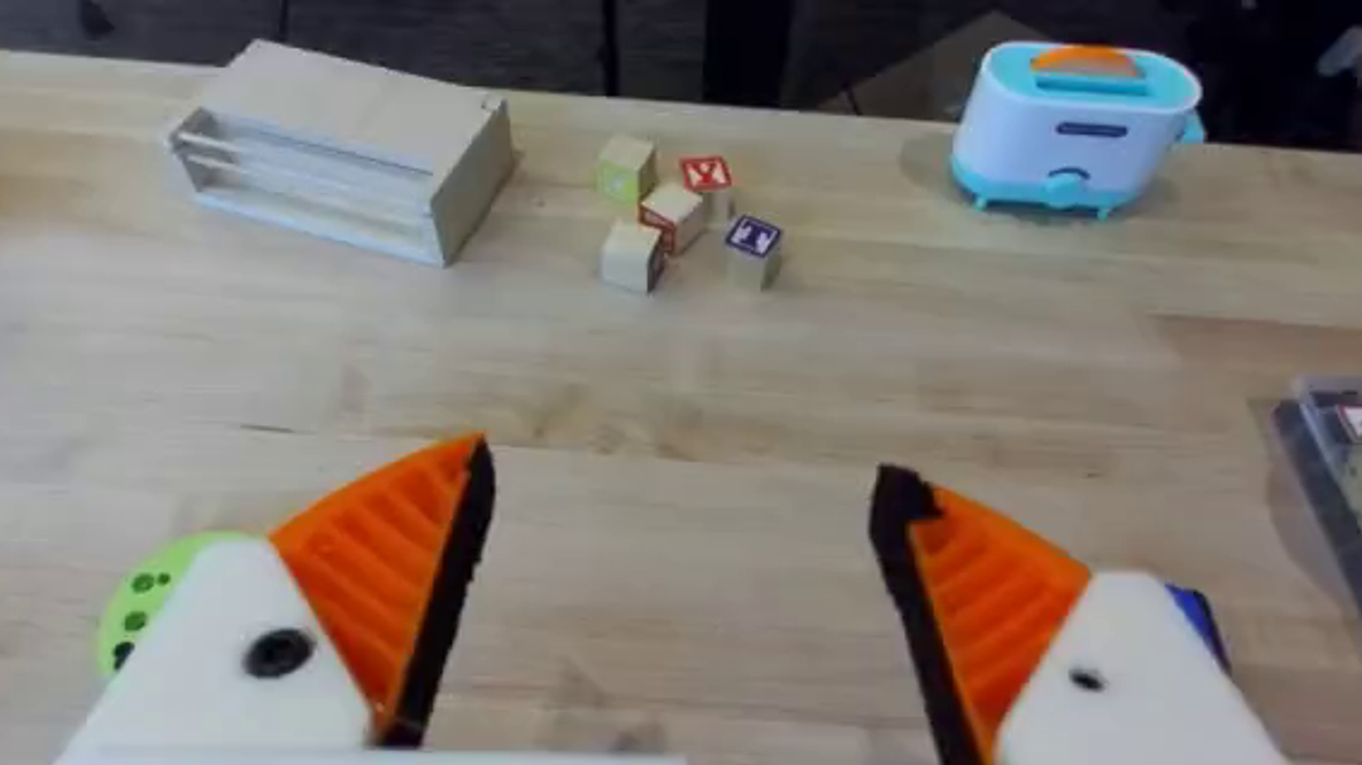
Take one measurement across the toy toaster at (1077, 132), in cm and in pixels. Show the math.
Real size ≈ 9.9 cm
Edges: (1072, 208), (1084, 47)
Size in the image = sqrt((1084 - 1072)^2 + (208 - 47)^2) = 161 px
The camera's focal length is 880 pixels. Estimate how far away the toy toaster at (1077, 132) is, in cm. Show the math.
Distance = focal length * real size / size in the image = 880 * 9.9 / 161 = 54.1 cm
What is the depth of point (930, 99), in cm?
194.2
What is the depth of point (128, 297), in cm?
53.4
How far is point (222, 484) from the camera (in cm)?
46.4
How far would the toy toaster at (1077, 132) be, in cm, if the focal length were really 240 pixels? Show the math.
Distance = focal length * real size / size in the image = 240 * 9.9 / 161 = 14.8 cm
